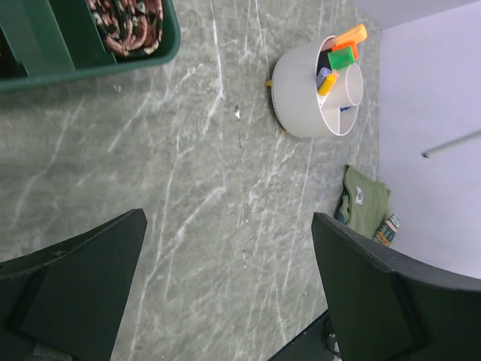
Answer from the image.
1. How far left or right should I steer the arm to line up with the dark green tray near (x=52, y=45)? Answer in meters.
Roughly 0.160 meters to the left for the dark green tray near (x=52, y=45).
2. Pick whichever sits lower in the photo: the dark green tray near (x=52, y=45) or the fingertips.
In the photo, the fingertips appear lower than the dark green tray near (x=52, y=45).
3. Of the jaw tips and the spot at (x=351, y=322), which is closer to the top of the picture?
The jaw tips are closer to the top edge than the spot at (x=351, y=322).
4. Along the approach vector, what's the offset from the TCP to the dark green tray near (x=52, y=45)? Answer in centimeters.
17.1 centimeters more.
